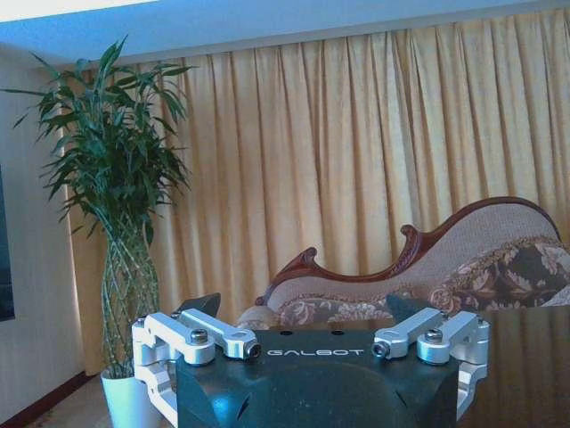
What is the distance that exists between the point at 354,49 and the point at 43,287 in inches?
107.98

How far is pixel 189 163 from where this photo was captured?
2603 mm

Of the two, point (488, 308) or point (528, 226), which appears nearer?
point (488, 308)

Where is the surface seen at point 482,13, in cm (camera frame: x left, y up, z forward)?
(-136.2, 142.4, 242.5)

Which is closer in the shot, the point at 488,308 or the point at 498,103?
the point at 488,308

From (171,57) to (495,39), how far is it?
2355 mm

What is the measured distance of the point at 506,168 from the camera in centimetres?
248.3

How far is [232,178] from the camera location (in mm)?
2589

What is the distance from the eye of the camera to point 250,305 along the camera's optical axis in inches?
100.85

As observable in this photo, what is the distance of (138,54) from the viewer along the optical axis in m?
2.47

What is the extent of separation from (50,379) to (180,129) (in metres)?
1.92

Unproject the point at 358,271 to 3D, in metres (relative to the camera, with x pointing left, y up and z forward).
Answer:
(-0.515, -0.380, 2.521)

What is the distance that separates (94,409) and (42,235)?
3.933ft

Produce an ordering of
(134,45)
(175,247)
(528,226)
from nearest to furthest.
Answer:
(528,226) → (134,45) → (175,247)

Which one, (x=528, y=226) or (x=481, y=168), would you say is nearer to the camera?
(x=528, y=226)

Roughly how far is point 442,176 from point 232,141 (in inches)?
60.28

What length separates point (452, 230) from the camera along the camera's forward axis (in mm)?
1962

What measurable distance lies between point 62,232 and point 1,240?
0.81m

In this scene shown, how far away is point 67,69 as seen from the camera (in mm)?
2477

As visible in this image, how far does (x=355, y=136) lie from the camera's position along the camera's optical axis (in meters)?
2.55

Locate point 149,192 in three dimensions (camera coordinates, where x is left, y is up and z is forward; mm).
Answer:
(721, 138, 1839)

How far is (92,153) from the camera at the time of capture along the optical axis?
5.959 ft

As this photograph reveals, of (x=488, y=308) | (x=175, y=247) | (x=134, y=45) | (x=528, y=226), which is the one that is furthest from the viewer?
(x=175, y=247)
